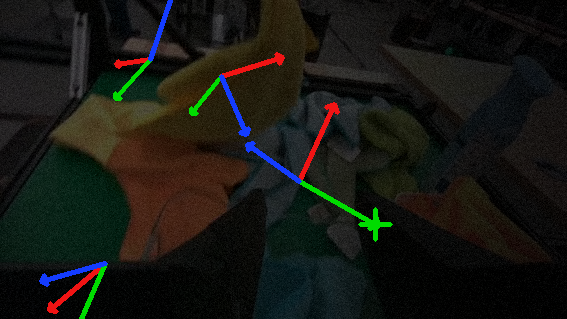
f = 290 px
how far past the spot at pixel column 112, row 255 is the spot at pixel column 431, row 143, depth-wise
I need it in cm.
31.4 cm
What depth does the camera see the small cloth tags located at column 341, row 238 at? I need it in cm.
38.4 cm
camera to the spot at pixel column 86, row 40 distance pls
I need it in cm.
51.7 cm
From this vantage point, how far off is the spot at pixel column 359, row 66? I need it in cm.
301.4 cm
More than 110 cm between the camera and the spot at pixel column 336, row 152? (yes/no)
no
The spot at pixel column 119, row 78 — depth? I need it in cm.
57.1 cm
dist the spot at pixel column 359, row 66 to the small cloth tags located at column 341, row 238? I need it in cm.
293.0 cm
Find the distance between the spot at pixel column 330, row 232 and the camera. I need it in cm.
38.8 cm
